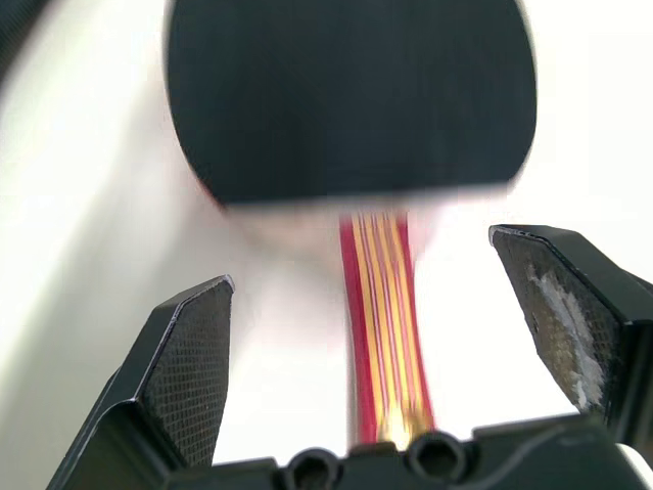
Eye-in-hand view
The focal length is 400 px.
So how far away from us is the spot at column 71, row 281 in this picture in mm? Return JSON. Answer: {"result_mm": 149}
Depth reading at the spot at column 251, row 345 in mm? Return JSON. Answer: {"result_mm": 157}
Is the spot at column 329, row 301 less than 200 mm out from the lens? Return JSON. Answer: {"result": true}
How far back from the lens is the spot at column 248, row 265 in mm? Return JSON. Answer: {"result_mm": 159}
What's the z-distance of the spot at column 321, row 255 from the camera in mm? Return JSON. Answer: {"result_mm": 161}
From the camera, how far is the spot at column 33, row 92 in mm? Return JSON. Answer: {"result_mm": 152}
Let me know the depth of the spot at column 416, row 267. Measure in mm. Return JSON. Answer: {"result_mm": 164}
